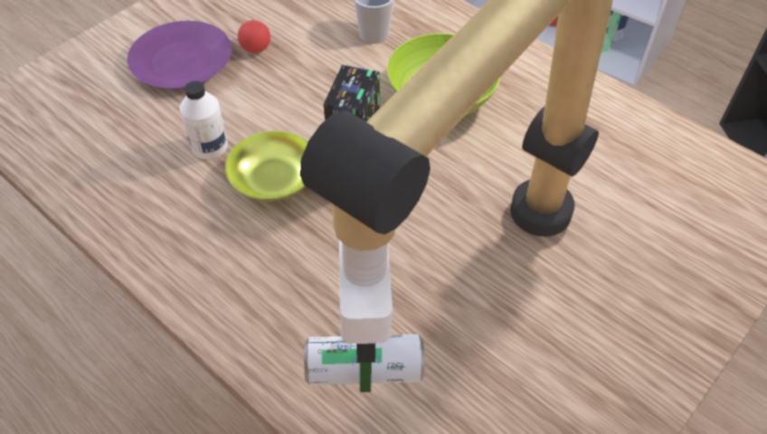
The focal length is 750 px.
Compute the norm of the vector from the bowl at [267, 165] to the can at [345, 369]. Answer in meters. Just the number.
0.51
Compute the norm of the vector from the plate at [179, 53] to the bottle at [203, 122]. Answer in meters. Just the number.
0.29
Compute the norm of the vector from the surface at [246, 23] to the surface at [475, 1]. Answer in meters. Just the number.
1.39
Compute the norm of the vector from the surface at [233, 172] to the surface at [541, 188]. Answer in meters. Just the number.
0.49
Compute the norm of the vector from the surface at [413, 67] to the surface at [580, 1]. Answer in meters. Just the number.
0.58
